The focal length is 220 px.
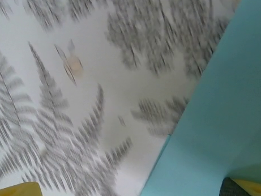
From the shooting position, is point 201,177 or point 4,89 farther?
point 4,89

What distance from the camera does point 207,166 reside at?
0.093m

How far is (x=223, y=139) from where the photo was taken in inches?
3.45

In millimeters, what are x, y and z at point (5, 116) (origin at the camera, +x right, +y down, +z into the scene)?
(-76, 11, 132)

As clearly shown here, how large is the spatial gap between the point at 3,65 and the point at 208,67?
0.107 m

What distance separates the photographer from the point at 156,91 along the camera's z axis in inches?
3.66

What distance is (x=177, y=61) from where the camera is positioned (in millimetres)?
87

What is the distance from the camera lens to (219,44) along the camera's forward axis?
80mm

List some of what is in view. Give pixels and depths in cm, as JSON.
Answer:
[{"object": "paper", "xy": [242, 112], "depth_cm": 8.3}]

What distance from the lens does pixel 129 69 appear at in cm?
9.5

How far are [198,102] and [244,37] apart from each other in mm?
28

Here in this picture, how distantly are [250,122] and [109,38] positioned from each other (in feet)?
0.214

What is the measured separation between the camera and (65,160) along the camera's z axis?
0.123 m

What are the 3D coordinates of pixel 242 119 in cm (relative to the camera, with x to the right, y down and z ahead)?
(4.3, 0.8, 8.3)

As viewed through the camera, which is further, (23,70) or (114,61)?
(23,70)

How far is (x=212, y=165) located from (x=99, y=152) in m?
0.054

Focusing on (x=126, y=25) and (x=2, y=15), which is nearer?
(x=126, y=25)

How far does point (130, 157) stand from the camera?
0.348 feet
